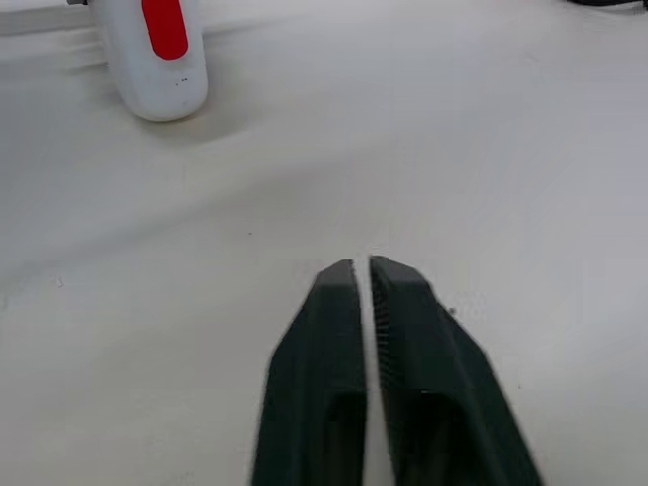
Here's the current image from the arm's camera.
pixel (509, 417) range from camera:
62 millimeters.
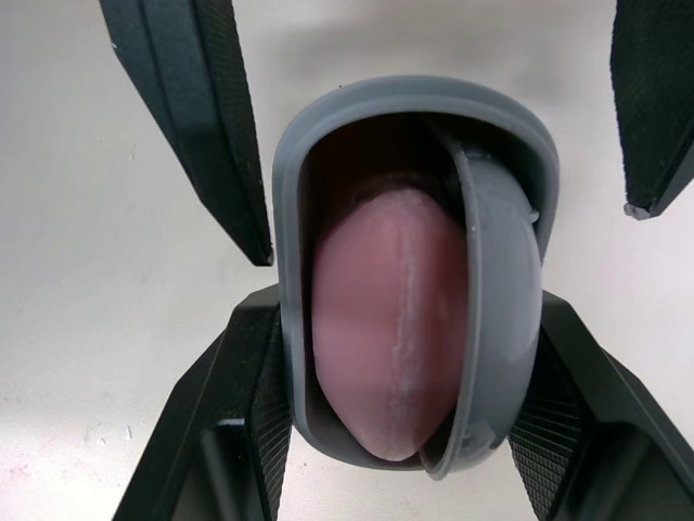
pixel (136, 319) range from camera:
119 millimeters.
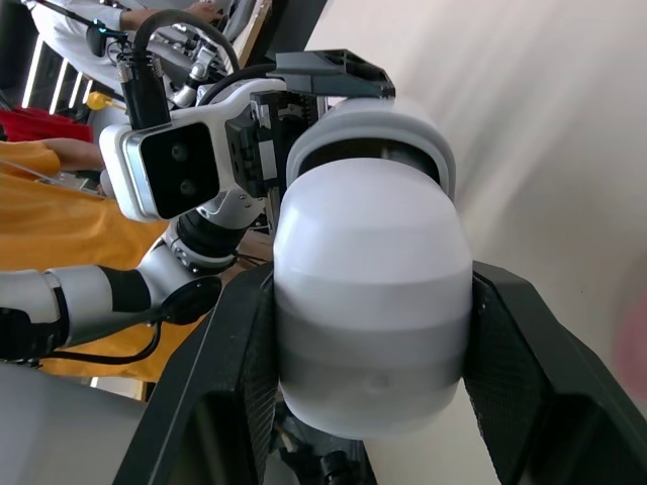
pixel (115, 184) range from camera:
182 millimeters.
